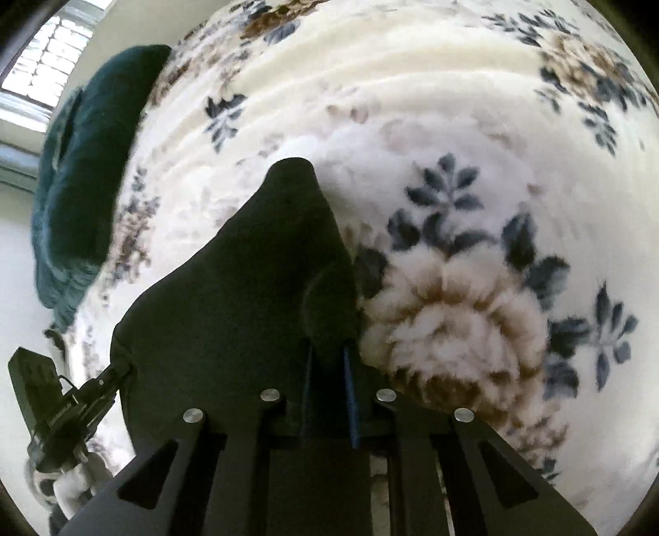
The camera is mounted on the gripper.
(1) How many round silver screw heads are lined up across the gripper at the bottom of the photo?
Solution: Four
(2) how far away is the surface at (446,199) from the blanket at pixel (453,124)
Answer in cm.
Solution: 5.3cm.
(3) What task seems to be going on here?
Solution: Handling or folding a dark cloth
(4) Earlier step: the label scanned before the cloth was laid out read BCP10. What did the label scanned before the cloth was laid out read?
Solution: The label read BCP10.
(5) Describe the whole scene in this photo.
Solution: A black gripper is over a pale, plush surface printed with brown flowers and dark leaves, with a piece of dark cloth at its jaws. A dark green, soft-looking bundle sits at the upper left, near a bright window. Another dark gripper-like device is visible at the lower left.
